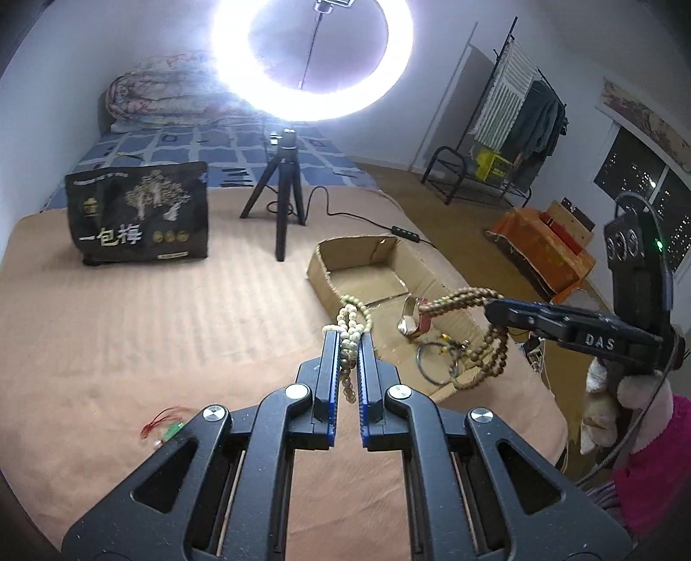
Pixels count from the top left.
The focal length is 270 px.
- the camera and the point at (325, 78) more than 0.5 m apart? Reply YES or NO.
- NO
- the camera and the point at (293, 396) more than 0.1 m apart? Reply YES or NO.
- NO
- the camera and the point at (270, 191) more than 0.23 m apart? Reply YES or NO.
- YES
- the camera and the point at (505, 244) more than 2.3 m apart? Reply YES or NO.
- NO
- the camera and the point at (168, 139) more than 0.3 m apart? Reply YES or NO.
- YES
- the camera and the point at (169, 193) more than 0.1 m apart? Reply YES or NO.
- YES
